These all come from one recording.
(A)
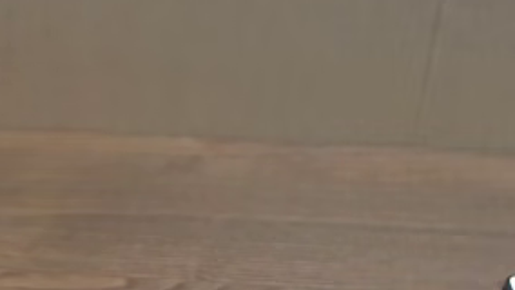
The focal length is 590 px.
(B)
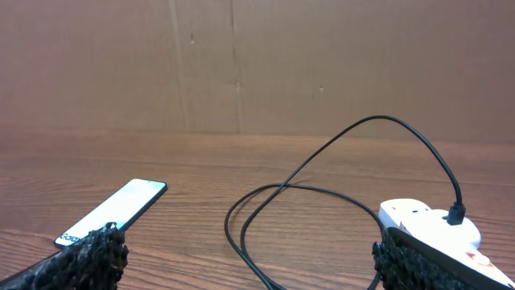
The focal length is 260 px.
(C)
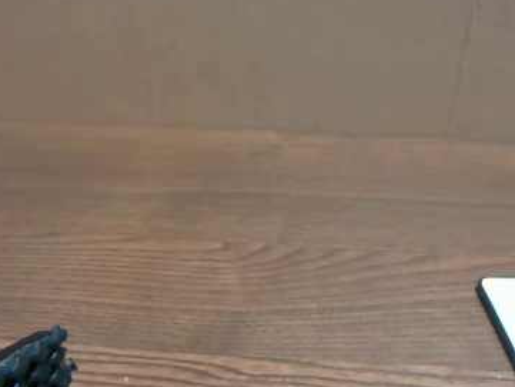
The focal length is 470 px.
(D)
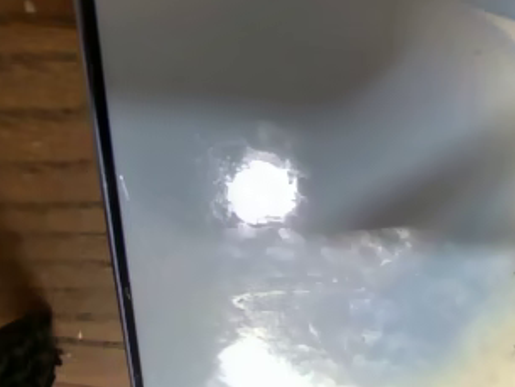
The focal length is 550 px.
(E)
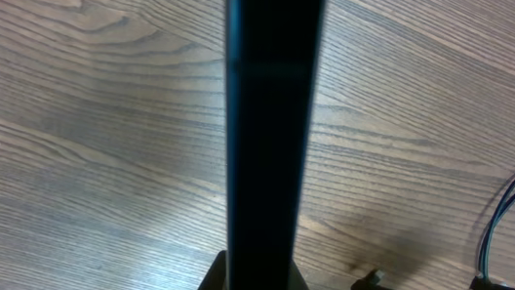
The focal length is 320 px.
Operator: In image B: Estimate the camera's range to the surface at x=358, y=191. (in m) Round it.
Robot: 0.42 metres.
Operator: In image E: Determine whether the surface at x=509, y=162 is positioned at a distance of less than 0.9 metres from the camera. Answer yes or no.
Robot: Yes.
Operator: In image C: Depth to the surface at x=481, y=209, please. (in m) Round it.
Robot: 0.44 metres.
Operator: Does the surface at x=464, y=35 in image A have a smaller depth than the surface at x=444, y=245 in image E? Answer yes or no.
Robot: No.
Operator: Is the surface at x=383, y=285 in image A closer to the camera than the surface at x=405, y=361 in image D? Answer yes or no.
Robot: No.
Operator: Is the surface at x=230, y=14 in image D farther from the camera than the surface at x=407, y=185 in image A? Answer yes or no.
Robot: No.
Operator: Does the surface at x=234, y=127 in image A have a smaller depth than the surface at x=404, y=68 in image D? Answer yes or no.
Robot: No.
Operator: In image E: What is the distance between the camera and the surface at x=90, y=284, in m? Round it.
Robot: 0.31 metres.
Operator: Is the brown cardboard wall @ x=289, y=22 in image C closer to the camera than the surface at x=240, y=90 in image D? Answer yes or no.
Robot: No.
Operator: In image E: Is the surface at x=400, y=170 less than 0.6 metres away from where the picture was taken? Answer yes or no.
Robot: Yes.
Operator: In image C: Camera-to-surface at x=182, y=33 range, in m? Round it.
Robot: 0.58 metres.
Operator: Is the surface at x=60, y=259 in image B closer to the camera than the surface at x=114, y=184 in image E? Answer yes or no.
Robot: Yes.
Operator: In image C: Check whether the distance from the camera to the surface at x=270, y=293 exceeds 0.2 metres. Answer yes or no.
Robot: Yes.
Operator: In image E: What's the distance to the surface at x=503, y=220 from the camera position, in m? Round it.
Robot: 0.39 metres.
